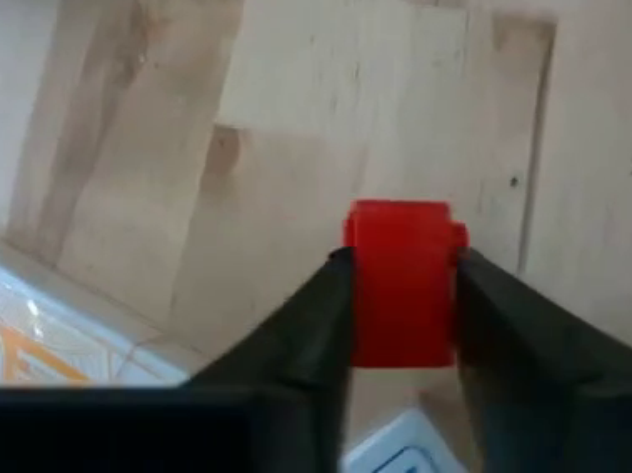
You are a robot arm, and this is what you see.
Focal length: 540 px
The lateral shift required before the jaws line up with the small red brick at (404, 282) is 0.1 centimetres to the left.
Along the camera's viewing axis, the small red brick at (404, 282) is 10.1 centimetres out.
